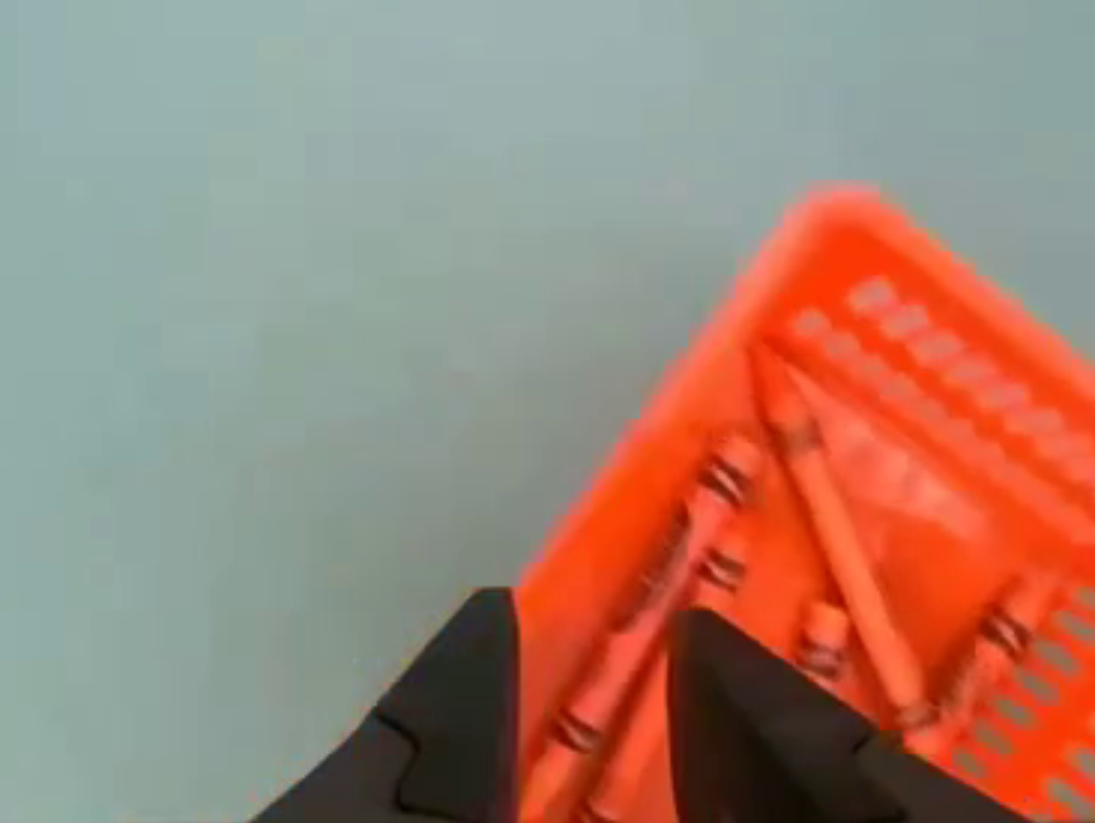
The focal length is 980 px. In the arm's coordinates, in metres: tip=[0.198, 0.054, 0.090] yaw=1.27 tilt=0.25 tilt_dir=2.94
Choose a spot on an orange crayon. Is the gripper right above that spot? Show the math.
Orange crayon: at (644, 644)
Spot straight below the gripper: (574, 521)
Error right in the picture ~ 0.014 m
Error up in the picture ~ -0.024 m
Picture right, in the arm's axes = (cos(yaw), sin(yaw)) = (cos(1.27), sin(1.27)) = (0.296, 0.955)
Picture up, in the arm's axes = (-sin(yaw), cos(yaw)) = (-0.955, 0.296)
Move = error right * picture right + error up * picture up = 0.014 * (0.296, 0.955) + (-0.024) * (-0.955, 0.296) = (0.027, 0.006) m
Goal = tip + move = (0.198, 0.054) + (0.027, 0.006) = (0.225, 0.060) m
Distance to move = sqrt(0.027**2 + 0.006**2) = 0.028 m
Lined up (within 0.02 m)? 0.028 >= 0.02, so no
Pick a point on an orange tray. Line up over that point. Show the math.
Orange tray: at (946, 540)
Spot straight below the gripper: (574, 521)
Error right in the picture ~ 0.077 m
Error up in the picture ~ -0.004 m
Picture right, in the arm's axes = (cos(yaw), sin(yaw)) = (cos(1.27), sin(1.27)) = (0.296, 0.955)
Picture up, in the arm's axes = (-sin(yaw), cos(yaw)) = (-0.955, 0.296)
Move = error right * picture right + error up * picture up = 0.077 * (0.296, 0.955) + (-0.004) * (-0.955, 0.296) = (0.027, 0.072) m
Goal = tip + move = (0.198, 0.054) + (0.027, 0.072) = (0.225, 0.126) m
Distance to move = sqrt(0.027**2 + 0.072**2) = 0.077 m
Lined up before moving (within 0.02 m)? 0.077 >= 0.02, so no
